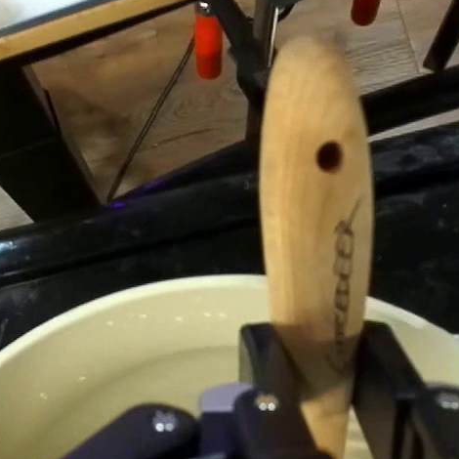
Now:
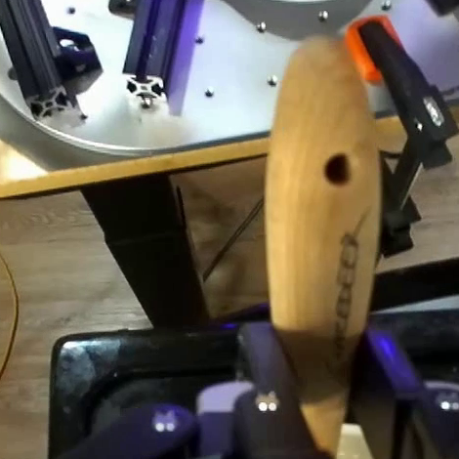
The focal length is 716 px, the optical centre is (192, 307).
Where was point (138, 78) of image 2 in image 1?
out of view
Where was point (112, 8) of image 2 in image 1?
out of view
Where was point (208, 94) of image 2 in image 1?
out of view
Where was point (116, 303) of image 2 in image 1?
hidden
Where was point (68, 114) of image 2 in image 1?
out of view
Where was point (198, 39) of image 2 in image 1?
out of view
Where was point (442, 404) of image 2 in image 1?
on the gripper
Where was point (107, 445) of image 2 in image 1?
on the gripper
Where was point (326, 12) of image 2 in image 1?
out of view
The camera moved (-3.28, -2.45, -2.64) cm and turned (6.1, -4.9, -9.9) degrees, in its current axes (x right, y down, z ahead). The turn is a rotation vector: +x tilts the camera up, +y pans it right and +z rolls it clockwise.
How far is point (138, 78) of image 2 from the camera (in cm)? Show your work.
Same point in image 1: out of view, so can't triangulate
Depth by eye ≈ 42.9 cm
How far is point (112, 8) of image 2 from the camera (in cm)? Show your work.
Same point in image 1: out of view, so can't triangulate
Depth by eye ≈ 46.5 cm
